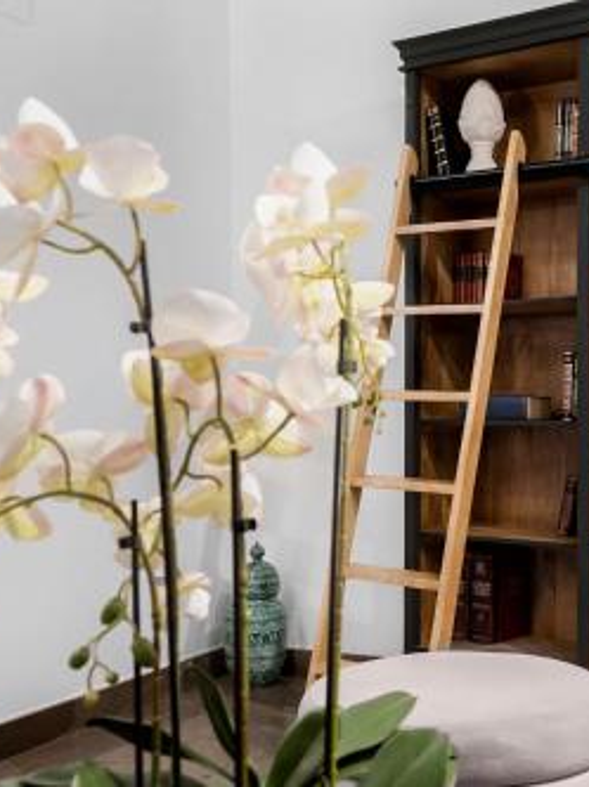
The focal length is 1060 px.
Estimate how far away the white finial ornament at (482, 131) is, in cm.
335.2
